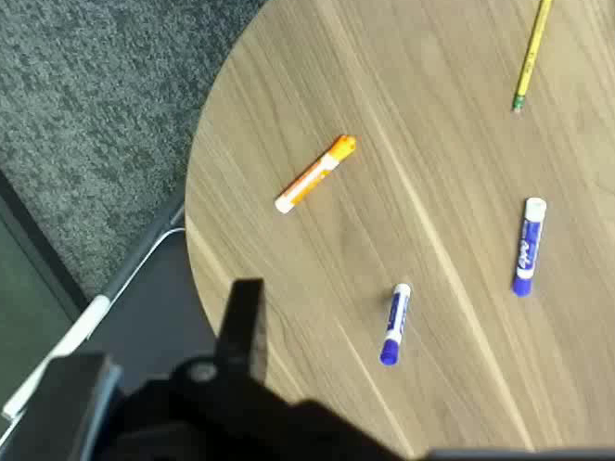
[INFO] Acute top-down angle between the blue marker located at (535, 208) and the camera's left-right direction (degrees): 88°
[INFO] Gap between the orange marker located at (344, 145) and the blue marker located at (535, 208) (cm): 18.6 centimeters
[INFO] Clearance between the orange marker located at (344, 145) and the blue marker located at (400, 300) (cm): 15.0 centimeters
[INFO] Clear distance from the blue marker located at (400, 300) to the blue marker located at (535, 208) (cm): 11.1 centimeters
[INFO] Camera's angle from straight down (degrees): 36°
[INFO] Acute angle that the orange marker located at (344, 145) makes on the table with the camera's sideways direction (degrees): 51°
